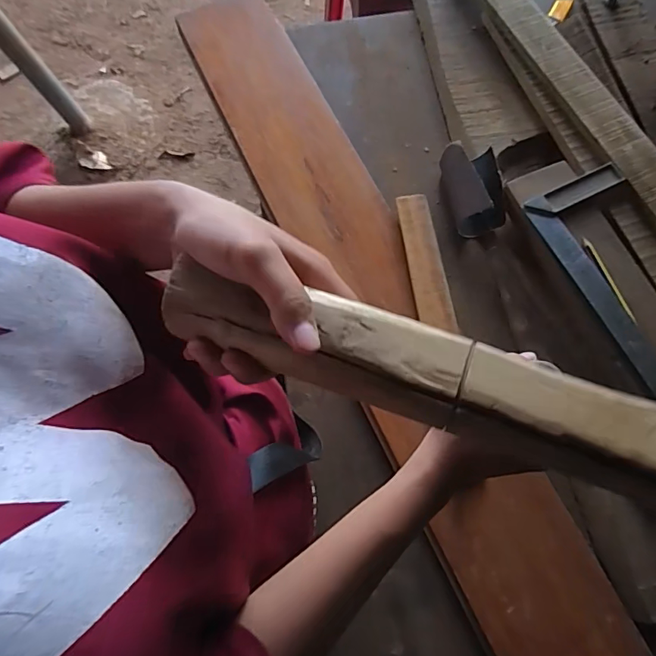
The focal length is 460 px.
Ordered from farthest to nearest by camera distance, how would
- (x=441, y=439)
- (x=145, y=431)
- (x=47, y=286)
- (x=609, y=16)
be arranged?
(x=609, y=16)
(x=441, y=439)
(x=145, y=431)
(x=47, y=286)

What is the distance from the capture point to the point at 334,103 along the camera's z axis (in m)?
0.61

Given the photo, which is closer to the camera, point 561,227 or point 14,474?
point 14,474

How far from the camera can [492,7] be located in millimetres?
578

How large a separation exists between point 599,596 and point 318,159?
560 millimetres

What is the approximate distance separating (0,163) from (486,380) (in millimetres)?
329

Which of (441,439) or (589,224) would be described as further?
(589,224)

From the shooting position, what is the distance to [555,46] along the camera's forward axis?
0.54 meters

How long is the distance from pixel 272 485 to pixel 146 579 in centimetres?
15.2

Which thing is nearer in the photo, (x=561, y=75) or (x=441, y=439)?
(x=441, y=439)

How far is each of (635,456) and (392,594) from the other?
334 mm

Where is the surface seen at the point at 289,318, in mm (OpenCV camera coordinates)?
(-16, -5, 205)

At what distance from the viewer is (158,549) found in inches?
7.89

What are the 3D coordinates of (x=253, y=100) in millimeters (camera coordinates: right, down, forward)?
(-94, -304, 607)

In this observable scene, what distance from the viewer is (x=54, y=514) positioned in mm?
181

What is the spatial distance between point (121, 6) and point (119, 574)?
2.14 meters

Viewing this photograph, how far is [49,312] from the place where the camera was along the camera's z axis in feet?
0.71

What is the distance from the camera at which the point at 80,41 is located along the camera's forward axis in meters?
1.70

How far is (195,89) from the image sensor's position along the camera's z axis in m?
1.62

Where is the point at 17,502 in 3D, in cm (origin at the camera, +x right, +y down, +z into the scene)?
(-10.6, 6.0, 17.7)

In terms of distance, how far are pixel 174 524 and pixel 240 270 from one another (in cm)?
11.6

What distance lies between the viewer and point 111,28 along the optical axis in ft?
5.66

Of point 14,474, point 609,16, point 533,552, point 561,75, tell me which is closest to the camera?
point 14,474
